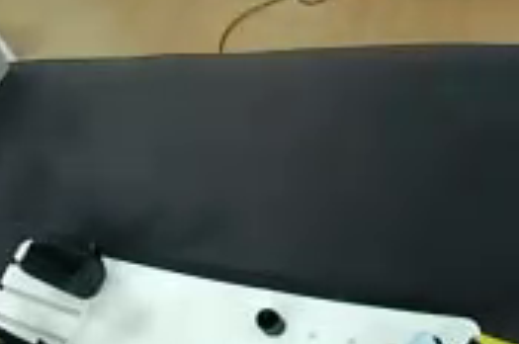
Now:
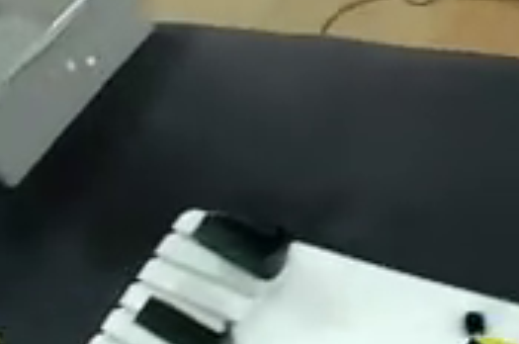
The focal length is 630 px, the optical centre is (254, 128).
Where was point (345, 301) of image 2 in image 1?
[156, 310]
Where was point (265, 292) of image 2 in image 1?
[87, 309]
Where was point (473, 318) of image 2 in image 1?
[266, 315]
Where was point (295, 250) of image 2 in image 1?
[111, 267]
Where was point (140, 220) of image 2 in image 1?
out of view
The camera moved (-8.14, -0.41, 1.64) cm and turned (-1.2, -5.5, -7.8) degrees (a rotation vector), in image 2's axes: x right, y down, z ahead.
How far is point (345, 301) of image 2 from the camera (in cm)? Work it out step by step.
In image 1: (156, 310)
Lens distortion: too large to triangulate
Depth ≈ 31.8 cm
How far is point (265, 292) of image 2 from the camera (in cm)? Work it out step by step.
In image 1: (87, 309)
Lens distortion: too large to triangulate
Depth ≈ 33.8 cm
